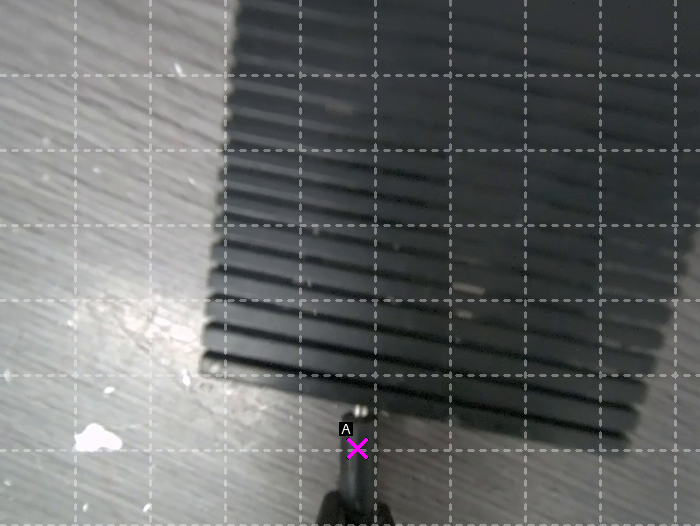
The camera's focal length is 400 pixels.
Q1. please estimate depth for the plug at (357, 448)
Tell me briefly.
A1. The plug at (357, 448) sits 8.4 centimeters from the camera.

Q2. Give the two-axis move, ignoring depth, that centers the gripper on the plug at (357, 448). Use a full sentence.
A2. Before approaching the plug at (357, 448), the arm must first move 0.2 centimeters left and 2.3 centimeters up.

